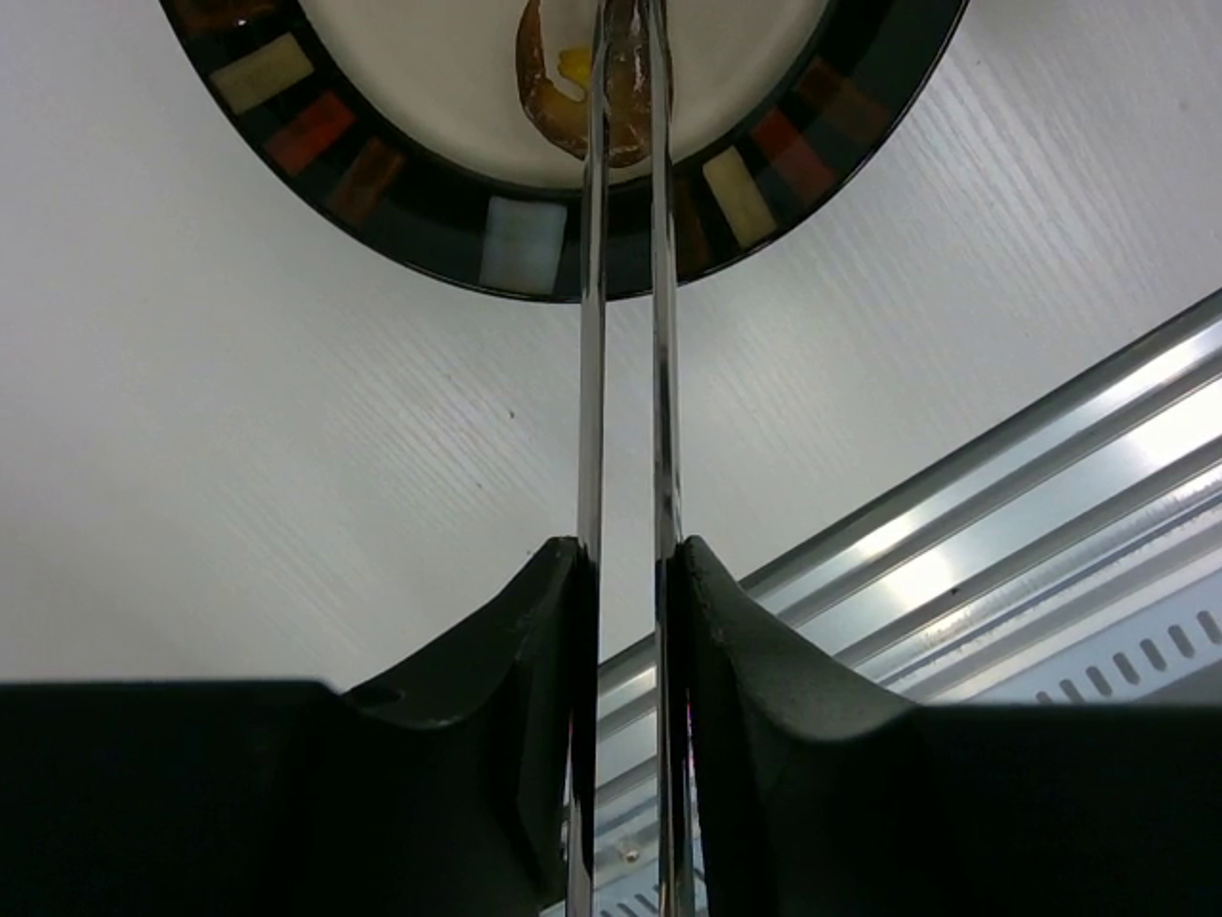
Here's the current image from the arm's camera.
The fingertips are 12.2 cm off the table.
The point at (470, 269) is 2.7 cm above the table.
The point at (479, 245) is 2.4 cm above the table.
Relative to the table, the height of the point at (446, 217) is 2.2 cm.
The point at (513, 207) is 1.8 cm above the table.
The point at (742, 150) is 1.7 cm above the table.
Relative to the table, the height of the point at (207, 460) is 0.0 cm.
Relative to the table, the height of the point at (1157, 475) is 0.0 cm.
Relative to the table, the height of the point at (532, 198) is 1.6 cm.
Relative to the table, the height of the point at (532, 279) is 2.6 cm.
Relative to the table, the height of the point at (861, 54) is 2.1 cm.
